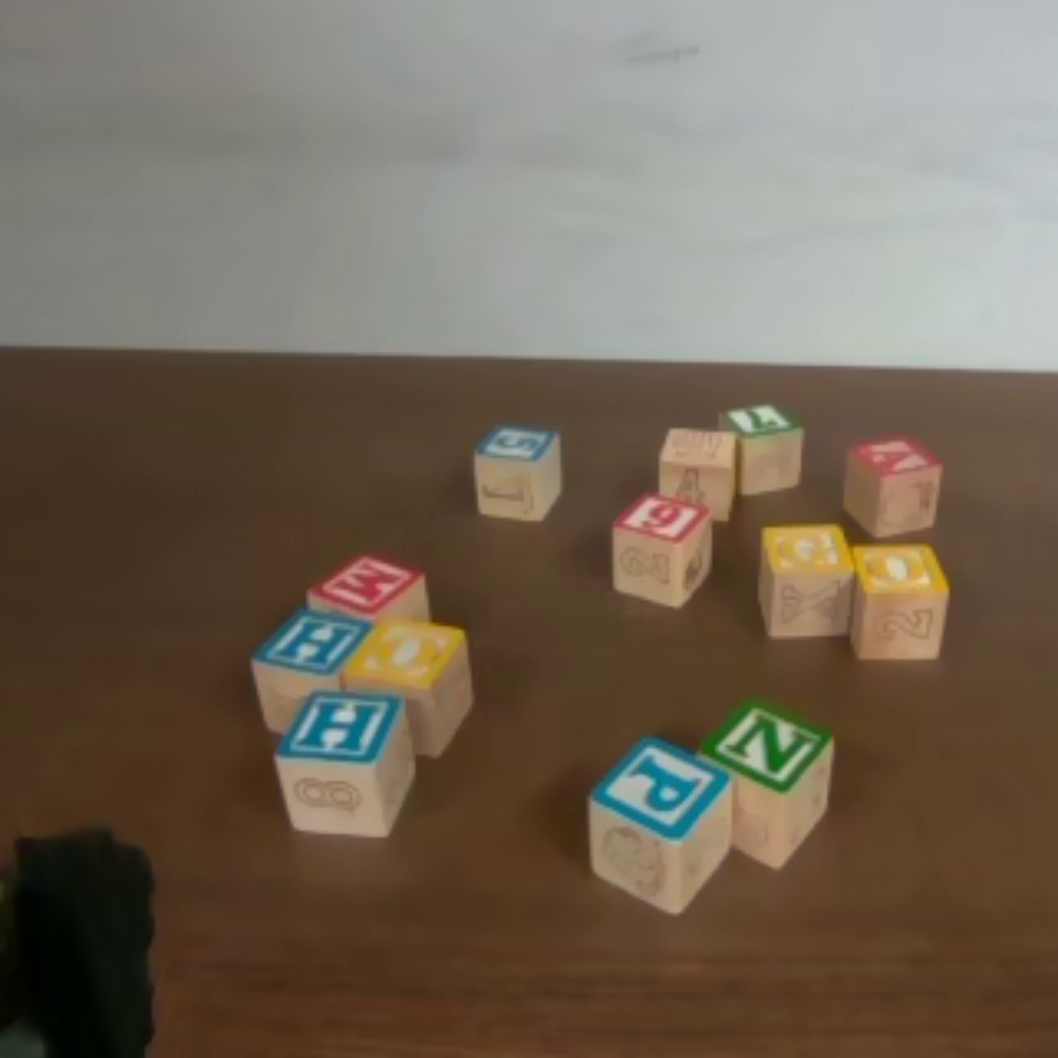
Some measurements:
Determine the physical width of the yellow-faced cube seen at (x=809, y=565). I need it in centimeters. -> Just about 3.2 centimeters.
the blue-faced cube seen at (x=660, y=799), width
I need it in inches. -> Somewhere near 1.6 inches.
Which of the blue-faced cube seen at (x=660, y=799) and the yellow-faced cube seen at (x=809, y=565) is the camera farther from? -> That's the yellow-faced cube.
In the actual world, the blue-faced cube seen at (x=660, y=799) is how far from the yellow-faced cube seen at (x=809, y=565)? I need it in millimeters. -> The distance is about 126 millimeters.
